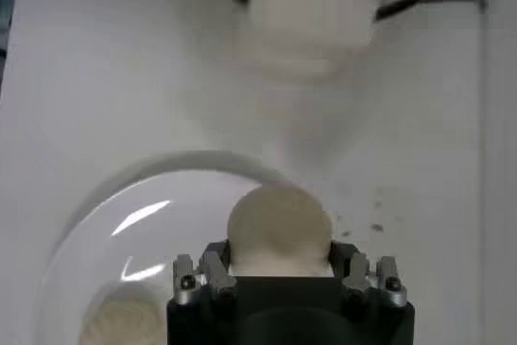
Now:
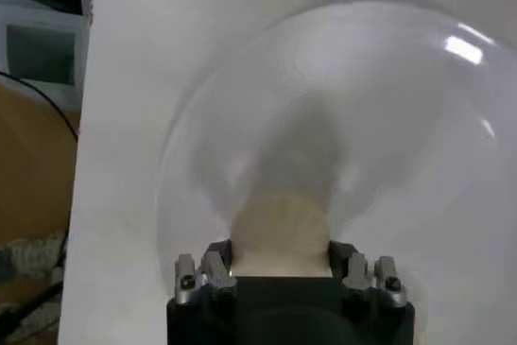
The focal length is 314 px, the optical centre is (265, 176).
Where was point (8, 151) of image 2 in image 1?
out of view
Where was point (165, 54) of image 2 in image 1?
[47, 203]
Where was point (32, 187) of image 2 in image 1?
out of view
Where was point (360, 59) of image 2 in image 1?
[188, 201]
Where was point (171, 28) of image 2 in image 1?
[52, 184]
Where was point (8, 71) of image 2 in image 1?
out of view
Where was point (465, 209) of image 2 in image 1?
hidden
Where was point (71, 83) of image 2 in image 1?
out of view
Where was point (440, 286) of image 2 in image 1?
out of view
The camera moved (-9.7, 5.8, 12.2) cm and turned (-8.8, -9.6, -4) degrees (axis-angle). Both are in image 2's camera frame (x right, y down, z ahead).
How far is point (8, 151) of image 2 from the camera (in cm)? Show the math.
Same point in image 1: out of view, so can't triangulate
Depth ≈ 91.1 cm
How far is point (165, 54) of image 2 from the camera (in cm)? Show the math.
Same point in image 1: (47, 203)
Lens distortion: small
With the camera's turn undone = (47, 203) rotated by (8.8, 9.6, 4) degrees = (118, 142)
Parallax in y = 142 − 54 = 88 px
Pixels from centre = 142 − 176 = -34 px
Depth = (focal length × move down − pixels from centre × move ahead) / parallax = (314 × 5.8 − (-34) × 12.2) / 88 = (1821.2 − (-414.8)) / 88 = 2236 / 88 = 25.4 cm
